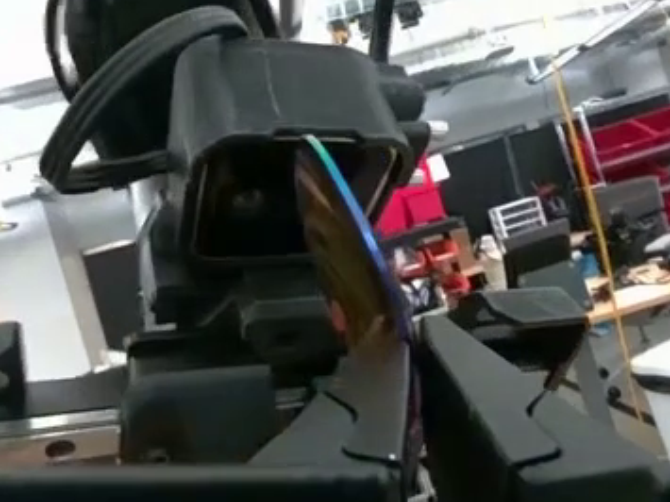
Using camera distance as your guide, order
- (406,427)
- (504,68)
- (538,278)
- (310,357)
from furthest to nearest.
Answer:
(504,68) → (538,278) → (310,357) → (406,427)

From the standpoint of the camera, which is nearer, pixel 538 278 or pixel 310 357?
pixel 310 357

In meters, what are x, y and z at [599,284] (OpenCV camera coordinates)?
(0.978, 0.122, 2.237)

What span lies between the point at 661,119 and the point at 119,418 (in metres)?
5.247

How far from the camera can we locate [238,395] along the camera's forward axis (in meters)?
0.134

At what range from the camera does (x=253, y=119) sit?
0.428 ft

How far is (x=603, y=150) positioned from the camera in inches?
182.72

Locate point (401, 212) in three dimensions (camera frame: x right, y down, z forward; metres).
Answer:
(0.238, -0.140, 2.195)

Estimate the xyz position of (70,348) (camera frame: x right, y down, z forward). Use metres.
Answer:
(-2.169, 0.796, 5.068)

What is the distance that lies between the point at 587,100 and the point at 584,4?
76.6 centimetres

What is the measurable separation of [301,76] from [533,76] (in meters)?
5.206

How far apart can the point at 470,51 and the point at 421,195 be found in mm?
3093

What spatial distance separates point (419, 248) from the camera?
2.186 m

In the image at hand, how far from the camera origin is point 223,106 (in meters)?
0.133

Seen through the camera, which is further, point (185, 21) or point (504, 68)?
point (504, 68)

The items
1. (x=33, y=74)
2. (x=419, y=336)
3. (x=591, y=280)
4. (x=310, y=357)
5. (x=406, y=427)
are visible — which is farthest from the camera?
(x=33, y=74)

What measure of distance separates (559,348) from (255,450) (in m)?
0.096

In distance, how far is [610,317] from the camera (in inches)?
79.78

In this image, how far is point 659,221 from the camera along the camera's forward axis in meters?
3.107

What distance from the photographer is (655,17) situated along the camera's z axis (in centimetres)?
491.0

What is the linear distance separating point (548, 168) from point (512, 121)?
18.85 inches

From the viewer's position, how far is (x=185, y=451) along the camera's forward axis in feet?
0.430

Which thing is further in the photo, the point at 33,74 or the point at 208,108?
the point at 33,74
